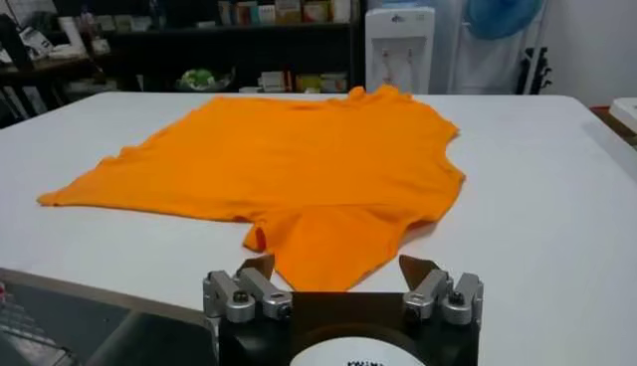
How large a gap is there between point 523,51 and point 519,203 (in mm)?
1630

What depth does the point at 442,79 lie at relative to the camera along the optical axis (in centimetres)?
182.5

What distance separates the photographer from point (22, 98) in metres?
1.657

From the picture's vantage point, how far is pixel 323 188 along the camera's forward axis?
16.67 inches

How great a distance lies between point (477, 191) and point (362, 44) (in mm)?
1580

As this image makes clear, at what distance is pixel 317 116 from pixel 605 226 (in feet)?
1.547

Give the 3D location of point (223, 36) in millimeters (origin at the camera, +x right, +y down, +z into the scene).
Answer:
(-612, -915, 2005)

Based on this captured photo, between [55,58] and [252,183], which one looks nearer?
[252,183]

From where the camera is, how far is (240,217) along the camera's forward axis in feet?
1.248

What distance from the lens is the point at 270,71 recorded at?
203.3 centimetres

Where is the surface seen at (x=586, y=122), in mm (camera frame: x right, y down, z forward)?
(433, -101, 529)

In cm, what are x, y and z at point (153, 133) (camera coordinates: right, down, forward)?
(-32.1, -9.6, 61.6)

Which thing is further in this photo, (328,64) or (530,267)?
(328,64)

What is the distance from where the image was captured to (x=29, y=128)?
0.738m

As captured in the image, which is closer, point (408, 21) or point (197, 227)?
point (197, 227)

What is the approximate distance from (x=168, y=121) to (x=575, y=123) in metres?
0.768

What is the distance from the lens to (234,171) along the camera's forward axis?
1.574 ft

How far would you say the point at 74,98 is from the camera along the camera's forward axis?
228.8 cm

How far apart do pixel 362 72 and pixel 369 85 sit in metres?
0.269

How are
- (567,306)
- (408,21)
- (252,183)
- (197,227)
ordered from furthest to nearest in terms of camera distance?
(408,21)
(252,183)
(197,227)
(567,306)

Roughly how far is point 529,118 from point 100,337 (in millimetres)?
1192

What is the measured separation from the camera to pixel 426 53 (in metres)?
1.458

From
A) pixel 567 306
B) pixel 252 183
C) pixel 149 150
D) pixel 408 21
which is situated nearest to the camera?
pixel 567 306
